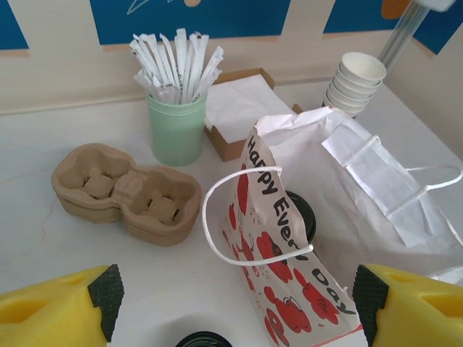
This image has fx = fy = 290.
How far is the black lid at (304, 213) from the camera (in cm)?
39.7
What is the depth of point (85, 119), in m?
0.613
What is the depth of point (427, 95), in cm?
80.1
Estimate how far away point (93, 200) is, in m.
0.395
